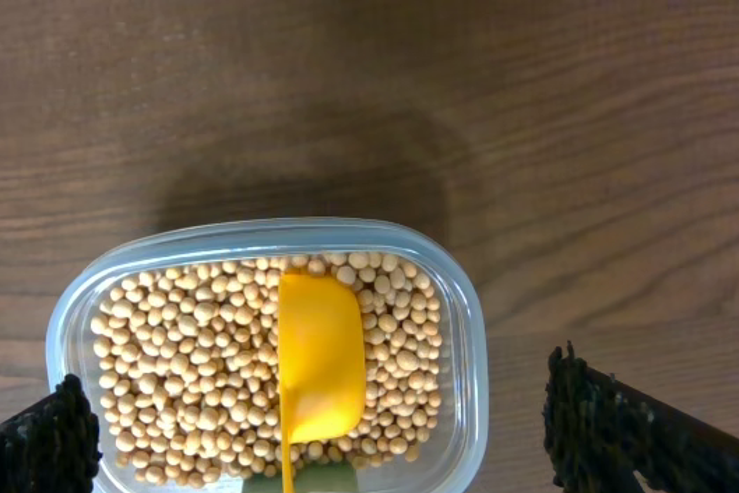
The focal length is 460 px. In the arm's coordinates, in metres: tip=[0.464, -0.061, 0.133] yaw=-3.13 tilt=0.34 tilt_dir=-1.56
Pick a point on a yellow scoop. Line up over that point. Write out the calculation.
Yellow scoop: at (320, 326)
Going straight down, the gripper lands at: (306, 329)
Gap right in the image ≈ 0.005 m
Gap up in the image ≈ 0.001 m
Image right, in the arm's axes = (cos(yaw), sin(yaw)) = (cos(-3.13), sin(-3.13)) = (-1.000, -0.012)
Image up, in the arm's axes = (-sin(yaw), cos(yaw)) = (0.012, -1.000)
Move = gap right × image right + gap up × image up = 0.005 × (-1.000, -0.012) + 0.001 × (0.012, -1.000) = (-0.005, -0.001) m
Goal = tip + move = (0.464, -0.061) + (-0.005, -0.001) = (0.459, -0.062) m
Length of the move = √((-0.005)² + (-0.001)²) = 0.005 m
Lined up to begin with (within 0.02 m)? 0.005 < 0.02, so yes
